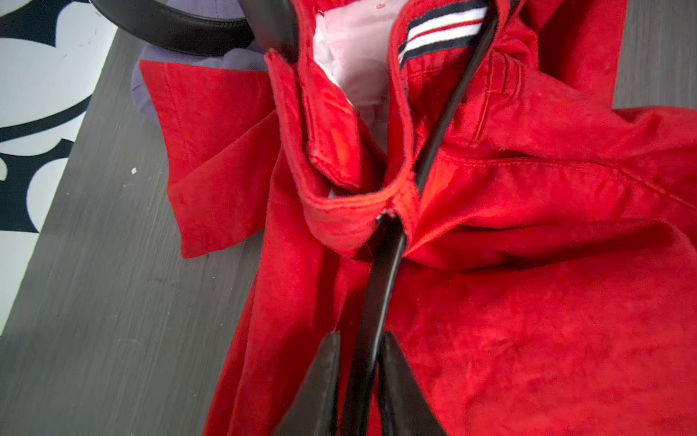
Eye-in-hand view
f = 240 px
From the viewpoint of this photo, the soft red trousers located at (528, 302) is 0.12 meters away.
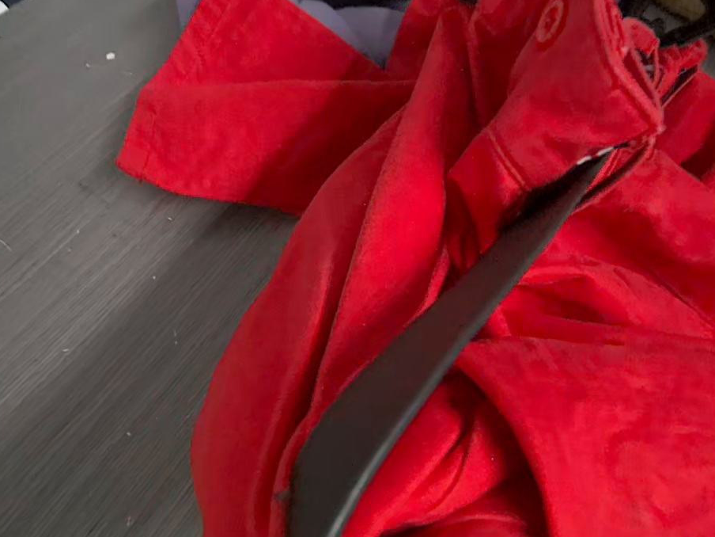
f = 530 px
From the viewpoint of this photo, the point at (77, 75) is 0.41 meters away.
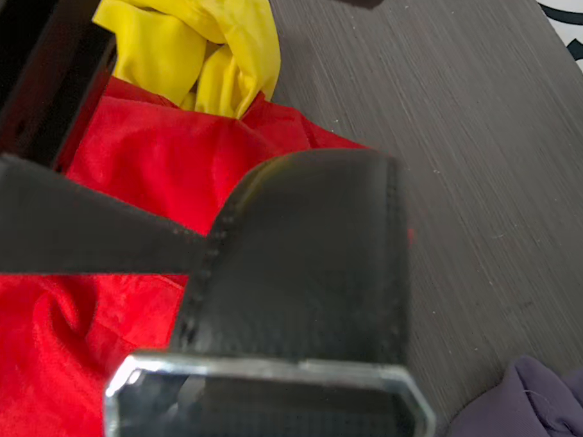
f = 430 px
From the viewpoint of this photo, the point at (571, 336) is 0.41 meters away.
